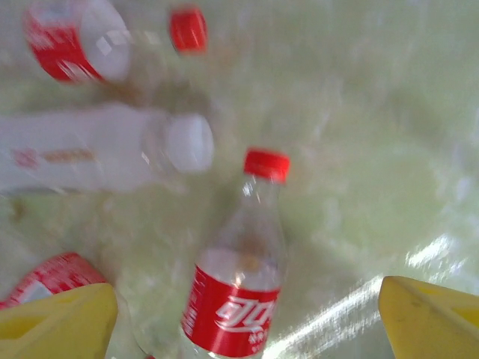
how long is the thing, the red cap at <265, 164>
Report lengths in cm. Round it. Answer in JSON.
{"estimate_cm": 3}
What's the camera's distance to the red label at <227, 318> (cm)? Round it. Answer in JSON.
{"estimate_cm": 17}
distance camera the red cap at <265, 164>
Report lengths in cm. Round it. Answer in JSON.
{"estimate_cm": 19}
Between the red cap at <265, 164> and the white bottle at <115, 146>, how far is it (cm)? Round it. Answer in JSON.
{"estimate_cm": 10}
